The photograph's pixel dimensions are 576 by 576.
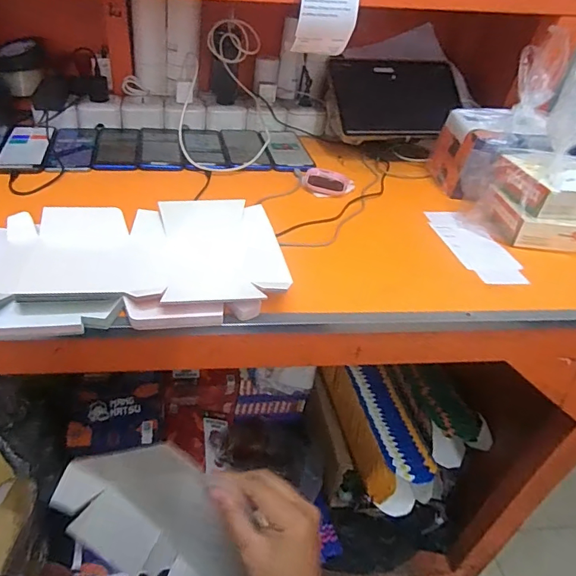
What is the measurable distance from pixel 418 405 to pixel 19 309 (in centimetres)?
83.5

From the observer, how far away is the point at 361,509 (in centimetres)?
110.4

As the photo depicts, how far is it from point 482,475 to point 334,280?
693mm

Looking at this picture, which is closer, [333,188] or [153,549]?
[153,549]

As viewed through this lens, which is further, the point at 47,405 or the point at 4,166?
the point at 47,405

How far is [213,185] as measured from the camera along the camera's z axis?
0.709m

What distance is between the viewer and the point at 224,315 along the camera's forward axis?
0.478 m

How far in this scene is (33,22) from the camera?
0.833 metres

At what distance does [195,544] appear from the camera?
1.727ft

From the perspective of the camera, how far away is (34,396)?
3.050ft

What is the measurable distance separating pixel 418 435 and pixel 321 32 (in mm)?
781

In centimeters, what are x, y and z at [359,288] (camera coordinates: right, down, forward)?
(8.2, -0.4, 57.5)

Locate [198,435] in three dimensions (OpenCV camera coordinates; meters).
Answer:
(-0.224, 0.345, 1.106)

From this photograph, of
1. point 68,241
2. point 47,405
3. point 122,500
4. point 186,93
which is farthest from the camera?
point 47,405

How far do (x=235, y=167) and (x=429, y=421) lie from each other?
2.150 ft

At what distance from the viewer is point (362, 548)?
42.37 inches

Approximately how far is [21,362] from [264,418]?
2.932 ft

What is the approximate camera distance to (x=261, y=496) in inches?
14.78

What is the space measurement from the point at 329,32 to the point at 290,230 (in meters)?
0.297

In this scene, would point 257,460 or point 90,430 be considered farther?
point 257,460

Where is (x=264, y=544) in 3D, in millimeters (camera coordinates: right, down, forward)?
(-22, 190, 365)

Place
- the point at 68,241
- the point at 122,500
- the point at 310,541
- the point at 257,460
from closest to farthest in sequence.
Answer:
the point at 310,541 → the point at 122,500 → the point at 68,241 → the point at 257,460

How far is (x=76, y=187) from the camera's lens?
2.232 ft
